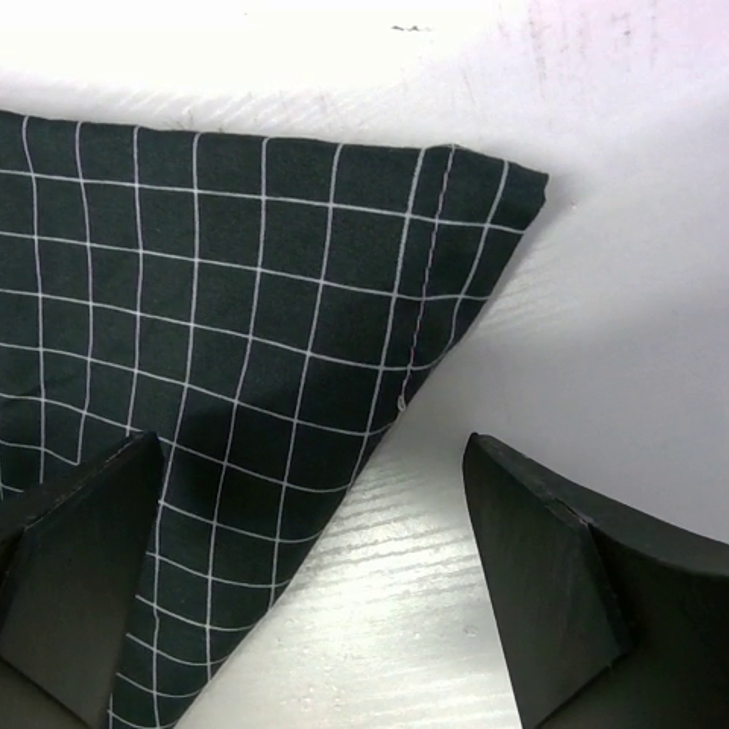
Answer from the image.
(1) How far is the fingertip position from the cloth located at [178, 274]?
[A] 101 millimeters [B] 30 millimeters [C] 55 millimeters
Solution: [C]
